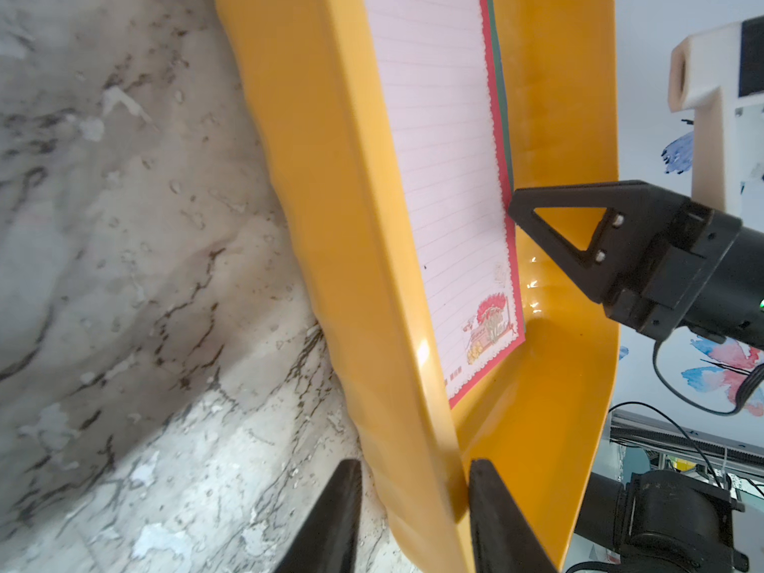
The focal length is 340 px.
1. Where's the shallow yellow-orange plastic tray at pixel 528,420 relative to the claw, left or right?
right
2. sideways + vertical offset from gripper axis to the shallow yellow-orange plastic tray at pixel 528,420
right: 8.8 cm, then down: 11.2 cm
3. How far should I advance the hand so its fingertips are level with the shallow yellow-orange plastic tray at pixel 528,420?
about 11.8 cm
